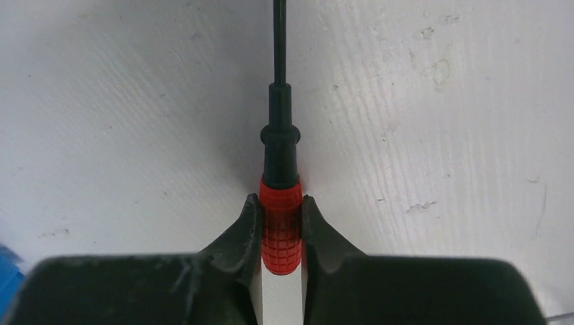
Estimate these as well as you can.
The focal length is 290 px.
Nearer to camera: the surface at column 39, row 131, or the surface at column 18, row 220?
Answer:
the surface at column 39, row 131
If you stretched a string from the surface at column 204, row 61 straight to the surface at column 532, row 235, how long would it be?
Answer:
21.1 cm
distance camera the surface at column 382, row 161
Answer:
14.5 cm
The surface at column 451, row 36 is how far from the camera?
Answer:
11.4 cm
